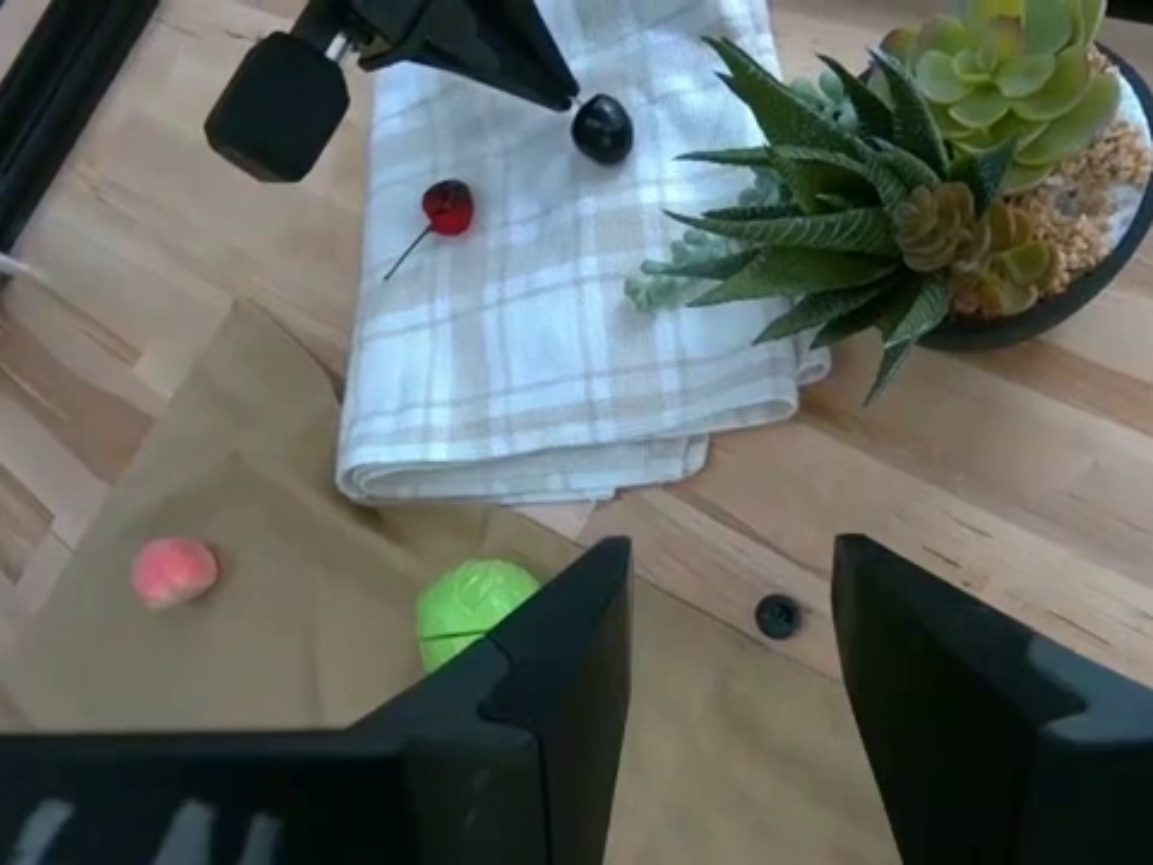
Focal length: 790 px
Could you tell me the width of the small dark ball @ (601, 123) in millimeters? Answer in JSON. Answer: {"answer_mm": 23}
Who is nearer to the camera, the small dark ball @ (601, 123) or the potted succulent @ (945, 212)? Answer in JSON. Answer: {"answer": "potted succulent"}
